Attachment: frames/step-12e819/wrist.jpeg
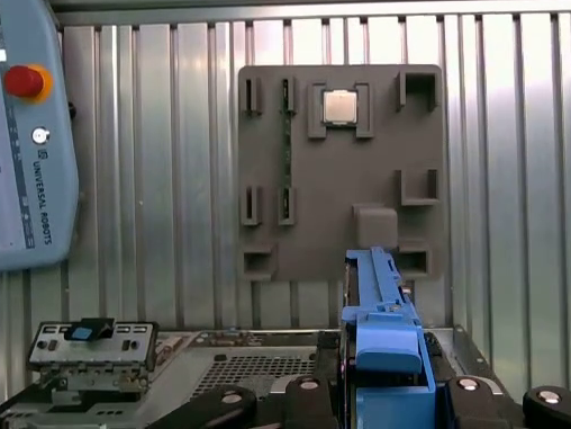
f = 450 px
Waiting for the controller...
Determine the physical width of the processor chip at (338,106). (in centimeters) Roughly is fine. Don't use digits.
Three centimetres.

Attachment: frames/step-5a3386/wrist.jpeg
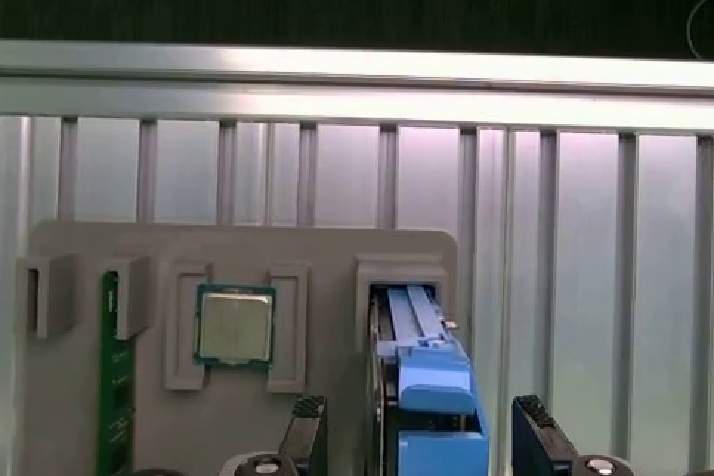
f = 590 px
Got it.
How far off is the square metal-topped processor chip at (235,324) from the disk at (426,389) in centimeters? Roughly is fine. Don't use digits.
Sixteen centimetres.

